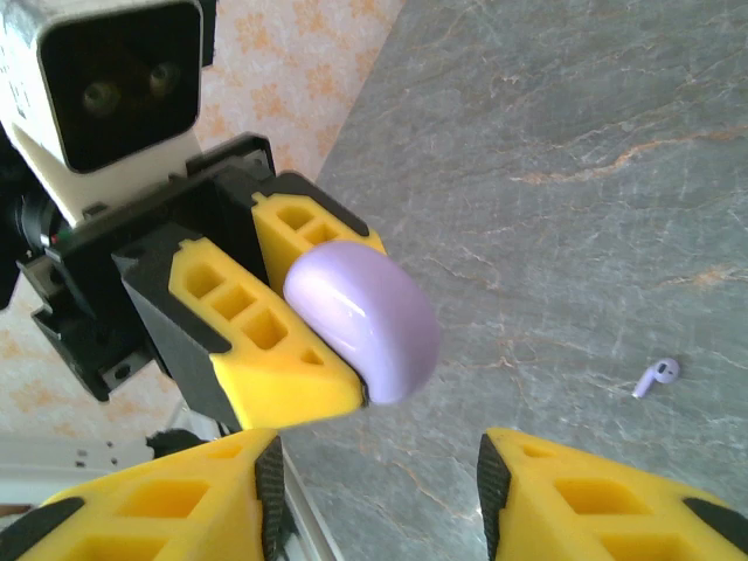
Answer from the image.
Aligning the TCP with the earbud at <666, 371> requires a shift to the right.
Looking down the gripper's axis, the fingertips are behind the earbud at <666, 371> by 15.2 centimeters.
